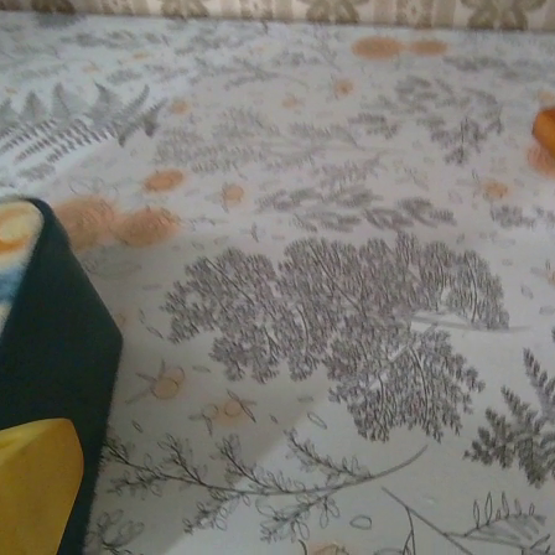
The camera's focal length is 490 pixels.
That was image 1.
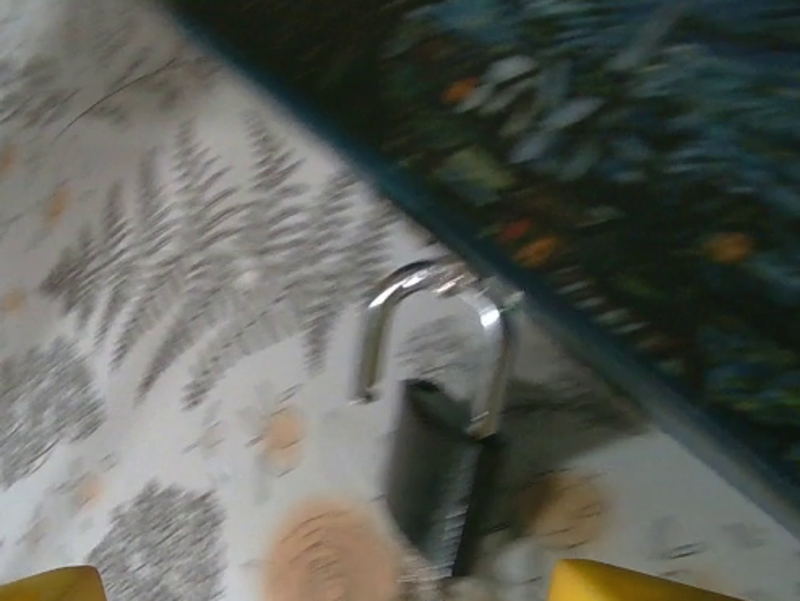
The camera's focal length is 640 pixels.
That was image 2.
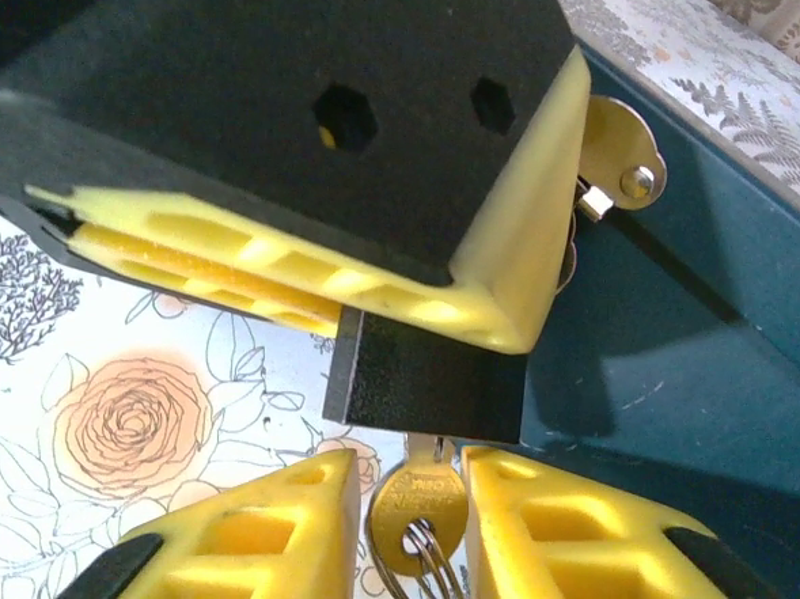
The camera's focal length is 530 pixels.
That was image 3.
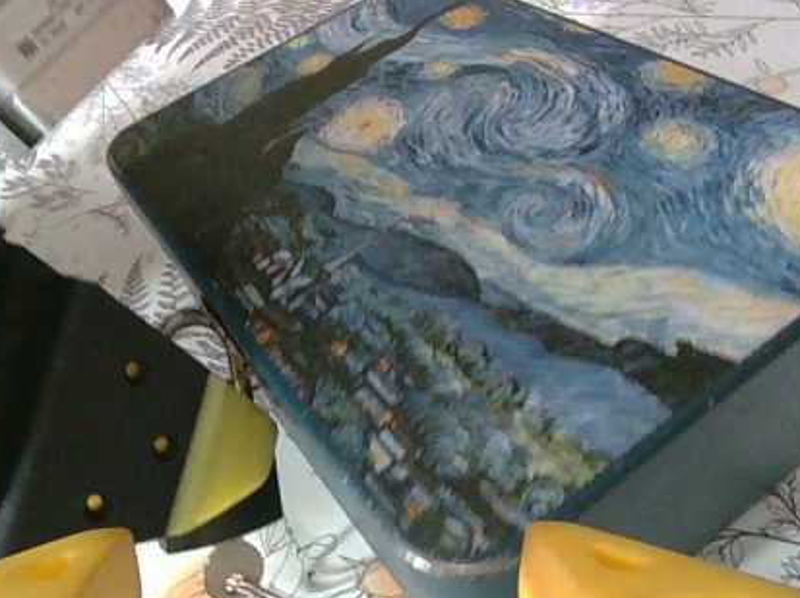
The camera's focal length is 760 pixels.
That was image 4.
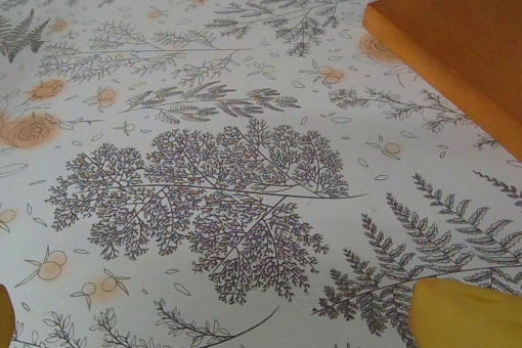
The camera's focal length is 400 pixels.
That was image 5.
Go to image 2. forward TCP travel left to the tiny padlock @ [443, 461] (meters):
0.035
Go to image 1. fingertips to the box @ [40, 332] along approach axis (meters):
0.051
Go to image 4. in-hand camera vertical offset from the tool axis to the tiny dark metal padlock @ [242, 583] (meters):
0.104 down
